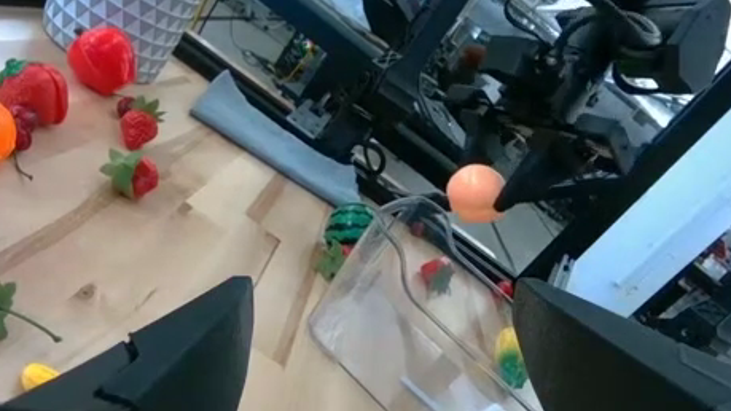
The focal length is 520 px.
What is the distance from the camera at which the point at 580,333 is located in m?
0.084

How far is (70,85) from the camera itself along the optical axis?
1.227 feet

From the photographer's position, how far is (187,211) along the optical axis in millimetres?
339

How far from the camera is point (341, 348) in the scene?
33.5cm

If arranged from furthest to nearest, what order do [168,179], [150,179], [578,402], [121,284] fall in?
[168,179] > [150,179] > [121,284] > [578,402]

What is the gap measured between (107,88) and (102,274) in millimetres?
208

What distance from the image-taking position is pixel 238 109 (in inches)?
20.78

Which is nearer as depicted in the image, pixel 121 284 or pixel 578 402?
pixel 578 402

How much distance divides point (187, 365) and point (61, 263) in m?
0.218

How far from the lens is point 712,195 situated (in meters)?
2.505

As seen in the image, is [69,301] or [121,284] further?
[121,284]

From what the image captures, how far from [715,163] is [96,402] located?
2.977m

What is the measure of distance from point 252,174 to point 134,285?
0.179 metres

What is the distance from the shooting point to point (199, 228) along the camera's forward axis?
0.333 metres

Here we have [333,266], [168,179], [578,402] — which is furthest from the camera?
[333,266]

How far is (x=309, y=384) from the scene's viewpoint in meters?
0.289

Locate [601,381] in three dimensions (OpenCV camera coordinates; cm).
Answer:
(3.5, 2.7, 7.9)

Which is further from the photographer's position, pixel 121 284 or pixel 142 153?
pixel 142 153

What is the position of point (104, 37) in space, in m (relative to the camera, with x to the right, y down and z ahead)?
(-0.208, -0.134, 0.399)

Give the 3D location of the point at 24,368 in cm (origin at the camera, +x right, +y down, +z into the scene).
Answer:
(-13.7, 6.6, 19.8)

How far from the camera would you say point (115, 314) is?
0.800ft

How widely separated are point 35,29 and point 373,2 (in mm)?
1006

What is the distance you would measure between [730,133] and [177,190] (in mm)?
2811
